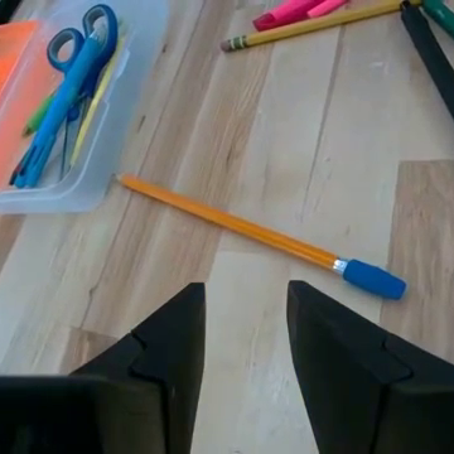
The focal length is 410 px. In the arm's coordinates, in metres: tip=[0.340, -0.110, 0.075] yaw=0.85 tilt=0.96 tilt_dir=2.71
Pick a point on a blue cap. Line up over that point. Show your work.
Blue cap: pixel (375, 279)
Going straight down, the gripper lands at: (312, 371)
Gap right in the picture ≈ 0.033 m
Gap up in the picture ≈ 0.033 m
Picture right, in the arm's axes = (cos(yaw), sin(yaw)) = (cos(0.85), sin(0.85)) = (0.660, 0.751)
Picture up, in the arm's axes = (-sin(yaw), cos(yaw)) = (-0.751, 0.660)
Move = gap right × picture right + gap up × picture up = 0.033 × (0.660, 0.751) + 0.033 × (-0.751, 0.660) = (-0.003, 0.047) m
Goal = tip + move = (0.340, -0.110) + (-0.003, 0.047) = (0.337, -0.063) m
Distance to move = √((-0.003)² + 0.047²) = 0.047 m
Already lined up (within 0.02 m)? 0.047 ≥ 0.02, so no
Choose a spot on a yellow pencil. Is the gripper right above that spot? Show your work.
Yellow pencil: pixel (309, 27)
Going straight down, the gripper lands at: (312, 371)
Gap right in the picture ≈ 0.030 m
Gap up in the picture ≈ 0.216 m
Picture right, in the arm's axes = (cos(yaw), sin(yaw)) = (cos(0.85), sin(0.85)) = (0.660, 0.751)
Picture up, in the arm's axes = (-sin(yaw), cos(yaw)) = (-0.751, 0.660)
Move = gap right × picture right + gap up × picture up = 0.030 × (0.660, 0.751) + 0.216 × (-0.751, 0.660) = (-0.142, 0.165) m
Goal = tip + move = (0.340, -0.110) + (-0.142, 0.165) = (0.198, 0.055) m
Distance to move = √((-0.142)² + 0.165²) = 0.218 m
Lined up (within 0.02 m)? 0.218 ≥ 0.02, so no
